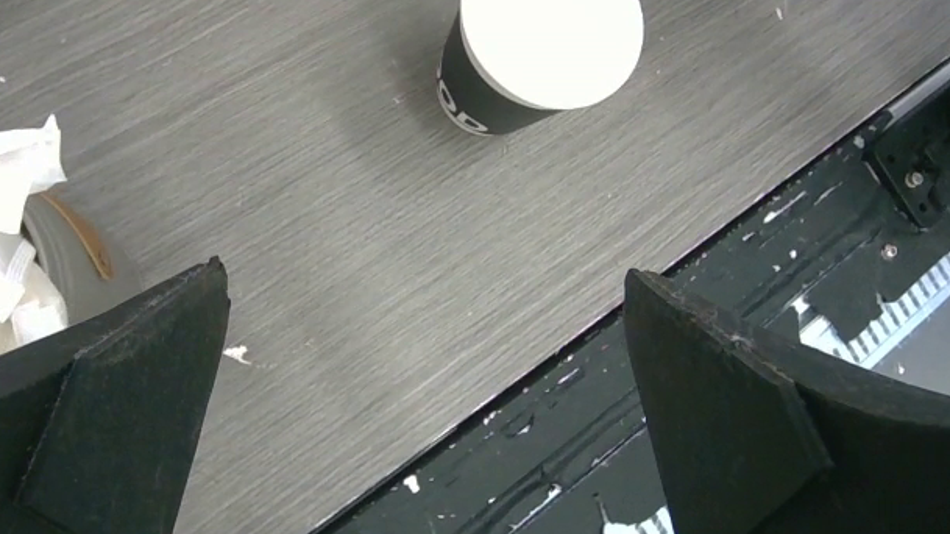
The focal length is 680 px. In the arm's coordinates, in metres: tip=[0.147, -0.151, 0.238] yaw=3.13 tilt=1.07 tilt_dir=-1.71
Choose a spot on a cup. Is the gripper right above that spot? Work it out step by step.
Cup: at (543, 47)
Spot straight below the gripper: (333, 304)
Offset right in the picture ≈ 0.081 m
Offset up in the picture ≈ 0.111 m
Picture right, in the arm's axes = (cos(yaw), sin(yaw)) = (cos(3.13), sin(3.13)) = (-1.000, 0.012)
Picture up, in the arm's axes = (-sin(yaw), cos(yaw)) = (-0.012, -1.000)
Move = offset right · picture right + offset up · picture up = 0.081 · (-1.000, 0.012) + 0.111 · (-0.012, -1.000) = (-0.082, -0.110) m
New position = tip + move = (0.147, -0.151) + (-0.082, -0.110) = (0.065, -0.261) m
Distance to move = √((-0.082)² + (-0.110)²) = 0.137 m
Lined up (within 0.02 m)? 0.137 ≥ 0.02, so no
